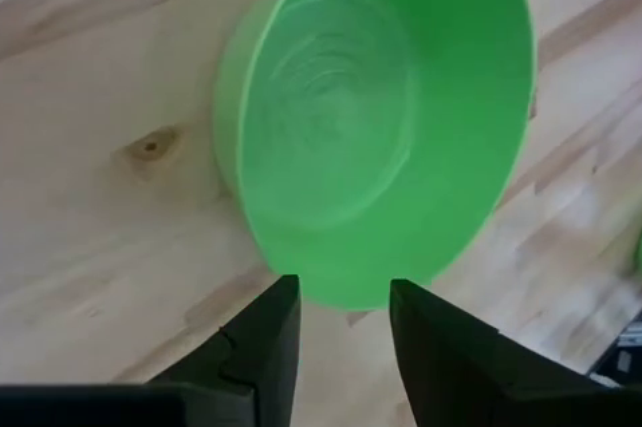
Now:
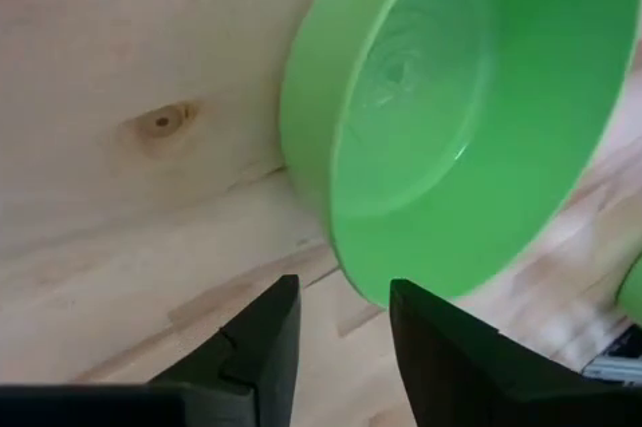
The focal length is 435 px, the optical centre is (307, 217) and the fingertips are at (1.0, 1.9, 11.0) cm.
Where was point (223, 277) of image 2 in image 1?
[225, 279]
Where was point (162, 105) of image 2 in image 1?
[148, 132]
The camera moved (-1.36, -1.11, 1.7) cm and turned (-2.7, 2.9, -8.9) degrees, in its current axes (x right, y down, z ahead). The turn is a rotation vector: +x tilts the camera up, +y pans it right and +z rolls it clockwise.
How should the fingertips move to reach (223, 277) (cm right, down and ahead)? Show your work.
Match in image 1: (225, 279)
Lens distortion: small
With the camera's turn undone = (225, 279) rotated by (2.7, -2.9, 8.9) degrees = (195, 244)
Parallax in y = 244 - 277 = -33 px
Pixels from centre = 244 - 217 = 27 px
Depth = (focal length × move down - pixels from centre × move ahead) / parallax = (435 × (-1.11) - 27 × 1.7) / (-33) = (-482.85 - 45.9) / (-33) = -528.75 / (-33) = 16.0 cm
Right of the camera = (x - centre x) × depth / focal length = (223 - 307) × 16.0 / 435 = -3.1 cm
Down from the camera = (y - centre y) × depth / focal length = (277 - 217) × 16.0 / 435 = 2.2 cm
From the fingertips = (right, down, depth) - fingertips = (-3.1, 2.2, 16.0) - (1.0, 1.9, 11.0) = (-4.1, 0.3, 5.0) cm
Between the fingers? no
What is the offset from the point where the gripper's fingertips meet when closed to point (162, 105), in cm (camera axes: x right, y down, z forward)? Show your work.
Match in image 1: (148, 132)
Lens distortion: small
With the camera's turn undone = (148, 132) rotated by (2.7, -2.9, 8.9) degrees = (138, 83)
Parallax in x = 138 - 162 = -24 px
Pixels from centre = 138 - 307 = -169 px
Depth = (focal length × move right - pixels from centre × move ahead) / parallax = (435 × (-1.36) - (-169) × 1.7) / (-24) = (-591.6 - (-287.3)) / (-24) = -304.3 / (-24) = 12.7 cm
Right of the camera = (x - centre x) × depth / focal length = (162 - 307) × 12.7 / 435 = -4.2 cm
Down from the camera = (y - centre y) × depth / focal length = (105 - 217) × 12.7 / 435 = -3.3 cm
From the fingertips = (right, down, depth) - fingertips = (-4.2, -3.3, 12.7) - (1.0, 1.9, 11.0) = (-5.2, -5.2, 1.7) cm
Between the fingers? no
